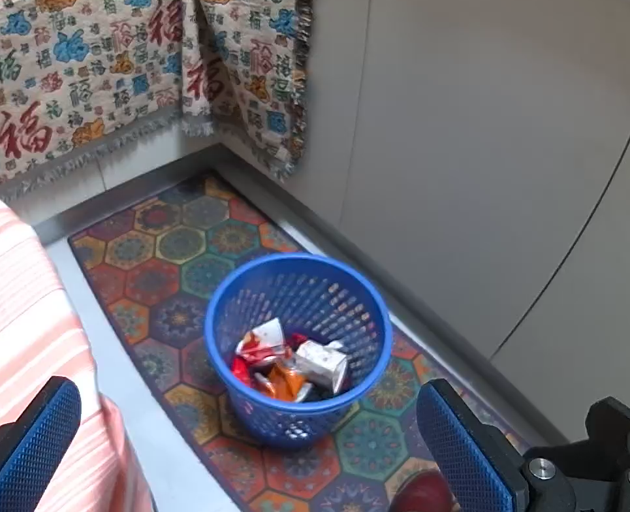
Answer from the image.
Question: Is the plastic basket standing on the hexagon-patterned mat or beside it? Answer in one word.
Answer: On

Question: Who's farther from the camera here, the point at (540,395) or the point at (547,250)?
Answer: the point at (540,395)

Question: Say the depth of the point at (121,76).
Answer: ~74.7 centimetres

Question: What distance is the point @ (322,364) from the camera at?
Answer: ~66.0 centimetres

Question: closer to camera: the patterned cloth @ (21,49) or the point at (49,496)?
Answer: the point at (49,496)

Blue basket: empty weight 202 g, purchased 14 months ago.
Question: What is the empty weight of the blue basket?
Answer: The blue basket weighs 202 g when empty.

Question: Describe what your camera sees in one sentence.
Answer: A blue plastic basket holding crumpled wrappers and other rubbish stands on a colourful hexagon-patterned mat in a corner, with a fringed patterned cloth hanging behind it, pink striped fabric to the left and your gripper's jaws in the foreground.

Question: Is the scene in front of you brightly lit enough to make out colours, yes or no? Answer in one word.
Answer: Yes

